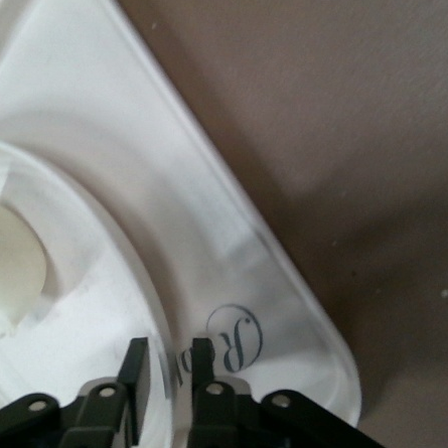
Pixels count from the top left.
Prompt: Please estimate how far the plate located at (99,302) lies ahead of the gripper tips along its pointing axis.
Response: 1.4 centimetres

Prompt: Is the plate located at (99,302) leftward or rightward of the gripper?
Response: Left

